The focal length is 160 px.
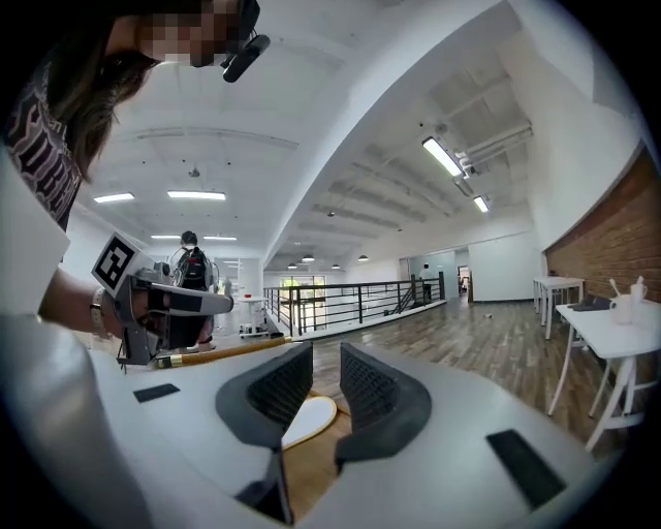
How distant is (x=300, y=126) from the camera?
6.421ft

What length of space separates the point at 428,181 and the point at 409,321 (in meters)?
3.581

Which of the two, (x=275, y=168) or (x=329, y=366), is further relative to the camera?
(x=275, y=168)

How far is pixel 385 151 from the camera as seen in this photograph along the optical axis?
2.477 m

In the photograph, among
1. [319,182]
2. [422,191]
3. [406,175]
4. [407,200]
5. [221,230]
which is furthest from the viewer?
[221,230]

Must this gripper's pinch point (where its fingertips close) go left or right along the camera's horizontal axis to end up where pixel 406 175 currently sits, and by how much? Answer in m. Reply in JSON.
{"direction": "right", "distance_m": 1.879}

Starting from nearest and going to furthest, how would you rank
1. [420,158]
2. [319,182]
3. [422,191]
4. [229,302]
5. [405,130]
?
[229,302]
[319,182]
[405,130]
[420,158]
[422,191]

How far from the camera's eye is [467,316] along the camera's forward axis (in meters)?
2.912

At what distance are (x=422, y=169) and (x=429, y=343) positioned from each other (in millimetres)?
3597

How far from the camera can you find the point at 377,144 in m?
2.320

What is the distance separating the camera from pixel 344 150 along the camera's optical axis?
1.175 metres

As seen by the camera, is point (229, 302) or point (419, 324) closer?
point (229, 302)

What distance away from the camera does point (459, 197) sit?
12.284 feet

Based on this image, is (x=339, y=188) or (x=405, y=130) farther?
(x=339, y=188)

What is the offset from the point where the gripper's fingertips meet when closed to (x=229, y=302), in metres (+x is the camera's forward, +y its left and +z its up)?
(0.077, 0.122, 0.007)

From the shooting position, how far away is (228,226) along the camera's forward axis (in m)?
5.641

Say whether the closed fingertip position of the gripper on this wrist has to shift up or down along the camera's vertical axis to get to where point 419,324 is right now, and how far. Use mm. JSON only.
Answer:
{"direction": "down", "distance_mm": 1203}

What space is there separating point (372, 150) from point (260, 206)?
11.946ft

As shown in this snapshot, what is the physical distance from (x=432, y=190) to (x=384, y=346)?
166.92 inches

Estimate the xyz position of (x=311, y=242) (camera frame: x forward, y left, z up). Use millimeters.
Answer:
(6019, 633, 991)

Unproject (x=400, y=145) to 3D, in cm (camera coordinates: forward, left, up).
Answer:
(226.7, -133.4, 224.9)

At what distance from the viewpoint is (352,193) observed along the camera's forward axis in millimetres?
4114

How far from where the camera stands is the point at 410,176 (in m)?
3.170

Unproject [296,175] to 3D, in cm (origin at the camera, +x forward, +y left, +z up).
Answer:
(228.7, 49.7, 150.4)

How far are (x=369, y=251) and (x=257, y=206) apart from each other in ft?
15.778

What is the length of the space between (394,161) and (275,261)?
4998 millimetres

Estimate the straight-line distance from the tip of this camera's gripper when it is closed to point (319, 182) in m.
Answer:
1.840
